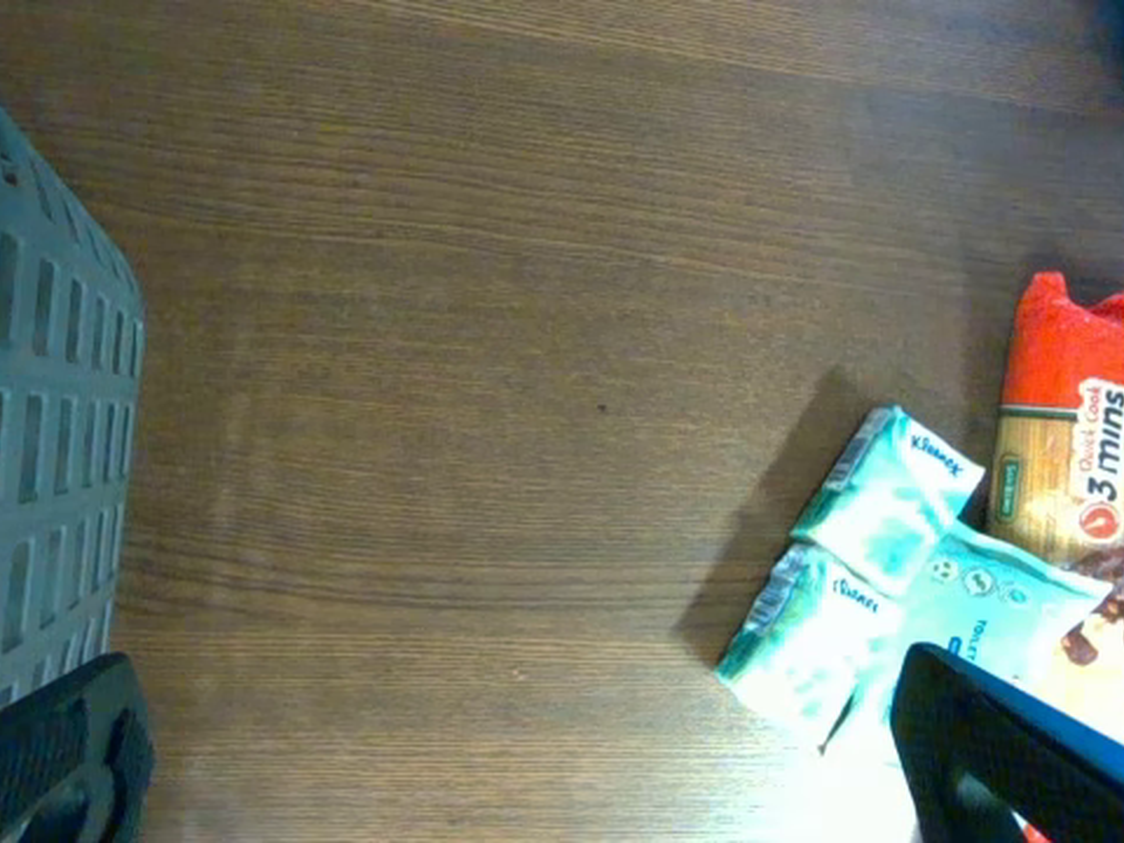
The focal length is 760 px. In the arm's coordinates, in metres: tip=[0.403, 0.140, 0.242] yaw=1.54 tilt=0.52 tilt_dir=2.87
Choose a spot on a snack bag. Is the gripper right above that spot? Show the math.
Snack bag: at (1080, 481)
Going straight down, the gripper lands at: (448, 523)
Error right in the picture ~ 0.303 m
Error up in the picture ~ 0.020 m
Picture right, in the arm's axes = (cos(yaw), sin(yaw)) = (cos(1.54), sin(1.54)) = (0.031, 1.000)
Picture up, in the arm's axes = (-sin(yaw), cos(yaw)) = (-1.000, 0.031)
Move = error right * picture right + error up * picture up = 0.303 * (0.031, 1.000) + 0.020 * (-1.000, 0.031) = (-0.011, 0.304) m
New position = tip + move = (0.403, 0.140) + (-0.011, 0.304) = (0.392, 0.444) m
Distance to move = sqrt((-0.011)**2 + 0.304**2) = 0.304 m
Lined up (within 0.02 m)? 0.304 >= 0.02, so no
